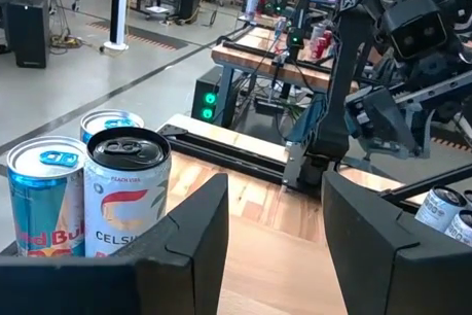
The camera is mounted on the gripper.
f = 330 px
Measured against the claw, the silver blue-tabbed can at (x=101, y=119) lies left.
The range from the camera to the silver blue-tabbed can at (x=101, y=119) is 29 centimeters.
